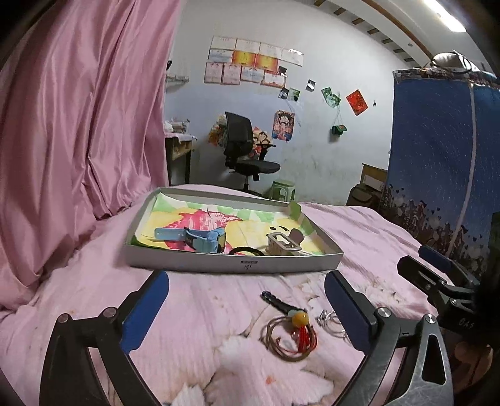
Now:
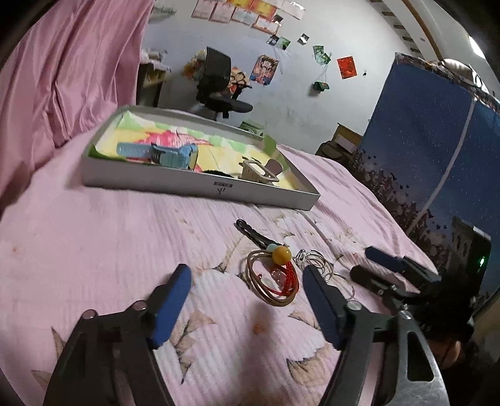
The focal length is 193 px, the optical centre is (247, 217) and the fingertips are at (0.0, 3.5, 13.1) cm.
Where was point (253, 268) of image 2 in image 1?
[272, 334]
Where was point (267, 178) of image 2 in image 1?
[290, 249]
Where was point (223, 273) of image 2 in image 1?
[246, 338]
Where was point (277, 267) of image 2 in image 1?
[296, 329]
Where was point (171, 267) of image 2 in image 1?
[204, 336]
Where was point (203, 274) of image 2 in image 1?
[229, 339]
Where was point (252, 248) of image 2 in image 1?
[275, 315]
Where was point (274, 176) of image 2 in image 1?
[296, 246]
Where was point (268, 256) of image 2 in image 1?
[289, 321]
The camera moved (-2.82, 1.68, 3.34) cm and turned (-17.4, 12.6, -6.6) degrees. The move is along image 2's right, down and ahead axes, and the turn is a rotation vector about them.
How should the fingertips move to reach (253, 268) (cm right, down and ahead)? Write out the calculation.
In image 1: (272, 334)
Lens distortion: too large to triangulate
Estimated depth: about 15.6 cm
Right of the camera: about 0.5 cm
Down from the camera: about 4.3 cm
Offset = (right, down, depth) - fingertips = (0.5, 4.3, 15.6) - (0.0, 3.5, 13.1) = (0.5, 0.8, 2.5) cm
Between the fingers? no
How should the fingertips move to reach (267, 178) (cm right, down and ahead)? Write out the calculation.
In image 1: (290, 249)
Lens distortion: small
Without the rotation = (290, 249) rotated by (17.4, -12.6, 6.6) degrees = (246, 192)
Parallax in x = 246 - 267 = -21 px
Pixels from centre = 246 - 247 = -1 px
Depth = (focal length * move right - pixels from centre * move ahead) / parallax = (193 * (-2.82) - (-1) * 3.34) / (-21) = (-544.26 - (-3.34)) / (-21) = -540.92 / (-21) = 25.8 cm
Right of the camera: about 2.9 cm
Down from the camera: about -5.3 cm
Offset = (right, down, depth) - fingertips = (2.9, -5.3, 25.8) - (0.0, 3.5, 13.1) = (2.9, -8.8, 12.7) cm
Between the fingers? no
